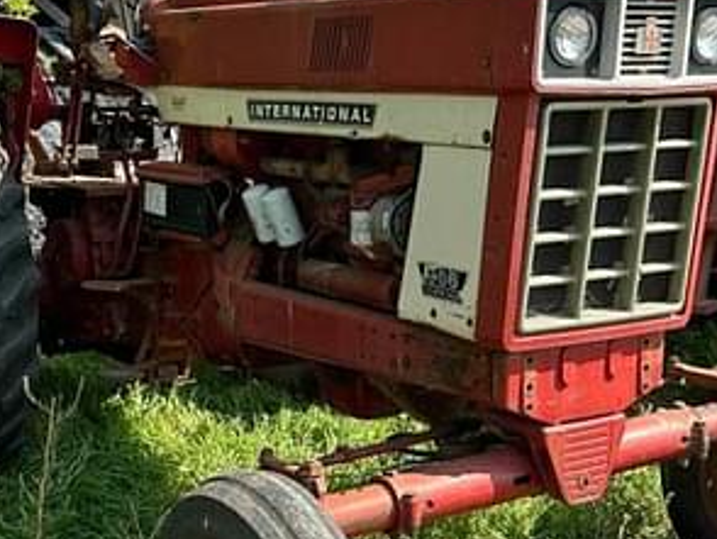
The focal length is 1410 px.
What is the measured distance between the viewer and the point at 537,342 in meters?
2.85

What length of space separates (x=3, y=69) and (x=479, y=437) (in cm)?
210

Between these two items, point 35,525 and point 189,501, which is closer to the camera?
point 189,501

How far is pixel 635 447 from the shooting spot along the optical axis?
312 cm

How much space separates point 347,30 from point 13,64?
5.49ft

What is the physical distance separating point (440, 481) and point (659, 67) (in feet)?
3.09

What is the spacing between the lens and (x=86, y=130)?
517 cm

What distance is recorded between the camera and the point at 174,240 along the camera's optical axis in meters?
4.05

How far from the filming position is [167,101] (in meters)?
3.81

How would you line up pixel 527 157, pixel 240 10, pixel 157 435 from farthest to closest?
pixel 157 435 > pixel 240 10 > pixel 527 157

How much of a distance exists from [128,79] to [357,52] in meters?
1.12

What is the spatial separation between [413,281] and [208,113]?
3.00ft

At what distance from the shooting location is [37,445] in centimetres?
430

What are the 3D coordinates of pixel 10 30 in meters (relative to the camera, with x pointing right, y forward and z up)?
(-1.06, 4.27, 0.73)

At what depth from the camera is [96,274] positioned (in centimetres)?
446

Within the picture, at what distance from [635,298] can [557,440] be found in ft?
1.12

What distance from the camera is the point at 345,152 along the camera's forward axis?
129 inches

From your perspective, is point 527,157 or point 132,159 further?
point 132,159

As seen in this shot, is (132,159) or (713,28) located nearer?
(713,28)

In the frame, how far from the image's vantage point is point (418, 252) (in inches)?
118

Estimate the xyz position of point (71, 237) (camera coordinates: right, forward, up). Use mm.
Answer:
(-912, 4480, 101)

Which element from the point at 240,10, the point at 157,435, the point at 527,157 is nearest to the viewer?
the point at 527,157

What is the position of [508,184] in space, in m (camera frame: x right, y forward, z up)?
(0.29, 2.75, 0.17)
